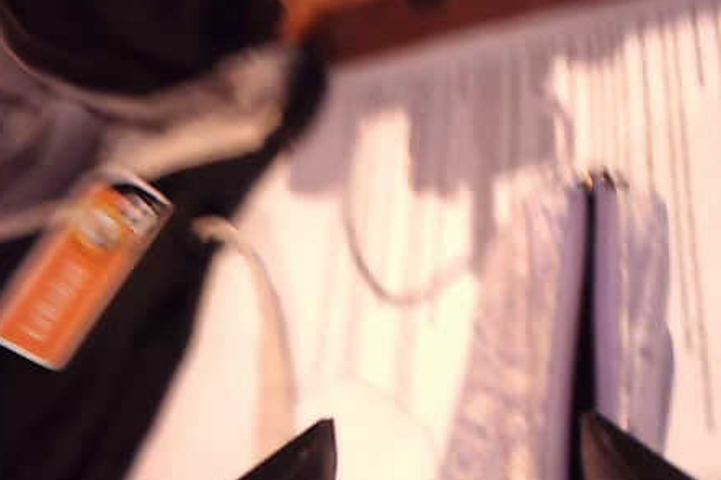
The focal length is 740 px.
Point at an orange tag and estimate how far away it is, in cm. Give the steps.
Position in the image: (75, 270)
Edge pixels: (17, 353), (140, 178)
Apparent size = √((140 - 17)² + (353 - 178)²) = 214 px
Real size ≈ 10.2 cm
Depth = focal length × real size / apparent size = 740 × 10.2 / 214 = 35.3 cm
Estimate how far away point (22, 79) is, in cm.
36.5
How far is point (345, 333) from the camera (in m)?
0.310
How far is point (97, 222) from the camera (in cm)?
36.6
